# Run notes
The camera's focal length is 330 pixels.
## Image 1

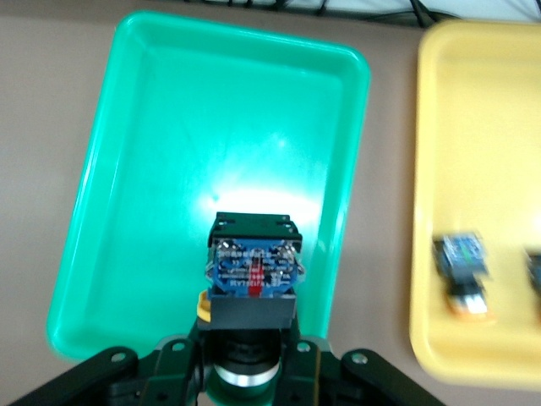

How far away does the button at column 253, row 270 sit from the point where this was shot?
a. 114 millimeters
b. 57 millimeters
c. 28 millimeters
a
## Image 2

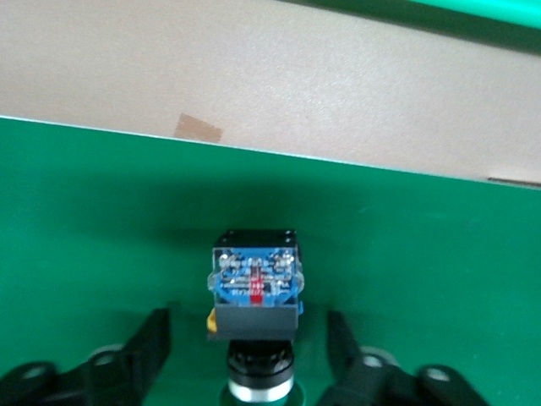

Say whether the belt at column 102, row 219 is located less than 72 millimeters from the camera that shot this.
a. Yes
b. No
b
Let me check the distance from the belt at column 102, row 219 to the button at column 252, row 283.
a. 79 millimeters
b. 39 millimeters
a
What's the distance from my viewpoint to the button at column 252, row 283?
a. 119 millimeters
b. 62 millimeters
a
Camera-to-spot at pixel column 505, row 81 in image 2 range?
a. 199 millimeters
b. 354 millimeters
a
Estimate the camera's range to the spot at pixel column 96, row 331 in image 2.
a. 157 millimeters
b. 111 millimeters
a
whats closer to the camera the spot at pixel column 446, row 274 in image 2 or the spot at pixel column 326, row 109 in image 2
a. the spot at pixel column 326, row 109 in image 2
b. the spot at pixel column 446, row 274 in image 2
b
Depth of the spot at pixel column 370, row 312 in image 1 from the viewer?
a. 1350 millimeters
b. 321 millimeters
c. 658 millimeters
b
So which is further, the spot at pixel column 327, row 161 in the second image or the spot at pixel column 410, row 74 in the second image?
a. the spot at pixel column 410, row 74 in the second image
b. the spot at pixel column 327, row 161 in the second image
a
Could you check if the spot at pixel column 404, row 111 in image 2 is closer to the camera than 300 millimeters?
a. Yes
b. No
a
